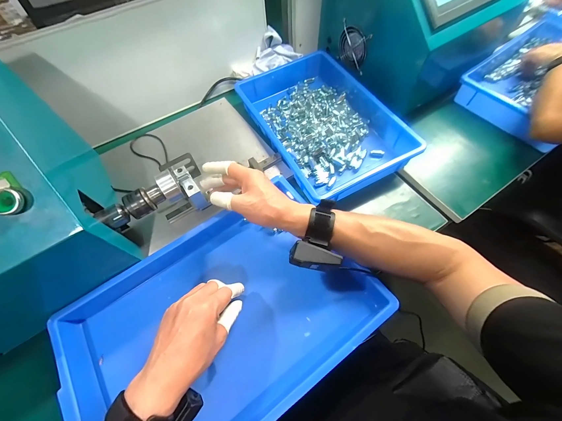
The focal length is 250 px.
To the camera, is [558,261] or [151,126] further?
[558,261]

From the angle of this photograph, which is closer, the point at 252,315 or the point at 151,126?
the point at 252,315

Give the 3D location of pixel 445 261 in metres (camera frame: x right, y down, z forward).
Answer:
(0.208, 0.065, 0.311)

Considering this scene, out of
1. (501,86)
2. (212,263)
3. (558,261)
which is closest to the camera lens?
(212,263)

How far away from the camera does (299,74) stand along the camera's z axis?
0.62 metres

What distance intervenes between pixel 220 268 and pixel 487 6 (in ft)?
2.27

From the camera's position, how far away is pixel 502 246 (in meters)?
0.81

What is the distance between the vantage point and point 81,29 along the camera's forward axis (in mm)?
428

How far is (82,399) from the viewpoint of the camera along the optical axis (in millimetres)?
318

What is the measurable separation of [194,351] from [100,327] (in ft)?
0.72

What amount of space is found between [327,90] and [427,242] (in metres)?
0.44

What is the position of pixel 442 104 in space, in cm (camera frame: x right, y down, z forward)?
(38.4, -25.1, 58.5)

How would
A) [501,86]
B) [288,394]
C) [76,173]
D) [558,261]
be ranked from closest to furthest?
[288,394] → [76,173] → [501,86] → [558,261]

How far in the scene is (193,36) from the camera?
526mm

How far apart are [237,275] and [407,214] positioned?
32.9cm

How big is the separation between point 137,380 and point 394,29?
65.6 cm

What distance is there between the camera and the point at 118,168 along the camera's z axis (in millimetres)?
505

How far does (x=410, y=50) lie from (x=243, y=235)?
45.9 centimetres

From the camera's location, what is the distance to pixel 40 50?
40.9cm

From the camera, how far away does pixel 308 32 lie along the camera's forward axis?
2.045ft

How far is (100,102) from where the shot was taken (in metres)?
0.51

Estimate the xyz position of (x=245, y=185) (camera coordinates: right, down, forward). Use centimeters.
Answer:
(-5.1, -3.6, 35.4)
